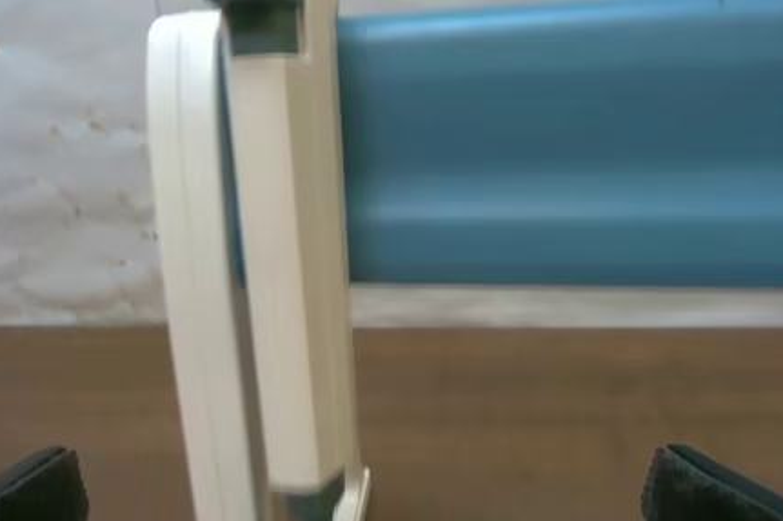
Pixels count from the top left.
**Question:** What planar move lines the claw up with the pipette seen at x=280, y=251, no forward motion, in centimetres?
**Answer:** left: 2.3, then up: 0.6

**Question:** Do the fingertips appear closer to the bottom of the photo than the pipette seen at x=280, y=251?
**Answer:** yes

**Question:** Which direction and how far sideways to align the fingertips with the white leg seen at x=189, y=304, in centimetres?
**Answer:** left: 5.3

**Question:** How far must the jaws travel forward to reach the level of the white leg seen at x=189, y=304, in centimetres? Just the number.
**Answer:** 7.7

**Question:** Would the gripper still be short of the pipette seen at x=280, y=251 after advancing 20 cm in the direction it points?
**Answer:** no

